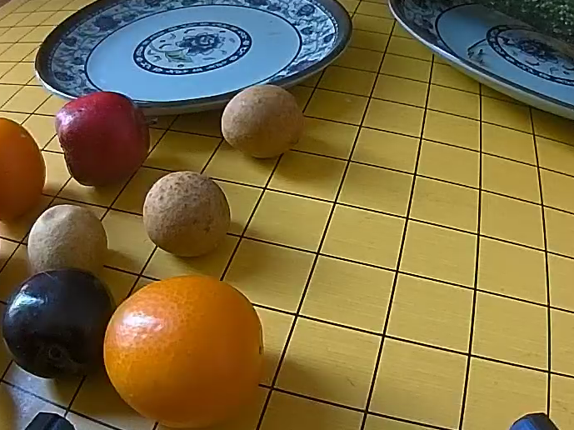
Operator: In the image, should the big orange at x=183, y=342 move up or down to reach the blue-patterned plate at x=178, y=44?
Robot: Up.
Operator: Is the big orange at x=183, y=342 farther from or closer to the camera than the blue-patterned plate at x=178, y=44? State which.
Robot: Closer.
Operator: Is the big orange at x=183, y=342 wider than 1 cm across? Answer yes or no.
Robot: Yes.
